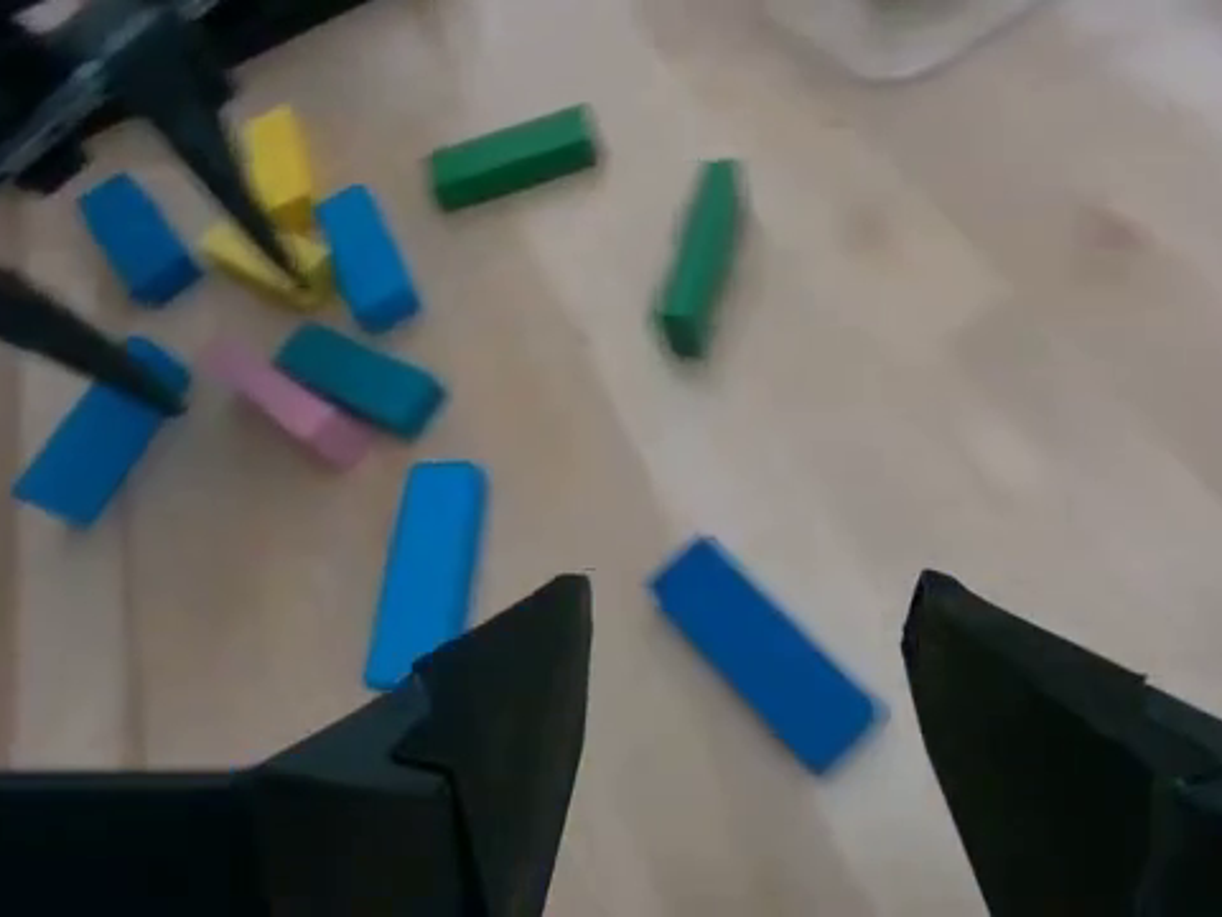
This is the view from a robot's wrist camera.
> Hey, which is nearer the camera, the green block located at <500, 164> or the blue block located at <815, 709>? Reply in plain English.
The blue block is nearer.
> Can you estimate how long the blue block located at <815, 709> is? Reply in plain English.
It's 0.071 m long.
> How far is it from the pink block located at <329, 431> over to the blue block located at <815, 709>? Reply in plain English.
Looks like 0.193 m.
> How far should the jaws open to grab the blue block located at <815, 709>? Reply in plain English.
Approximately 0.024 m.
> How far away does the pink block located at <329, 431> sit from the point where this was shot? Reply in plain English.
Roughly 0.292 m.
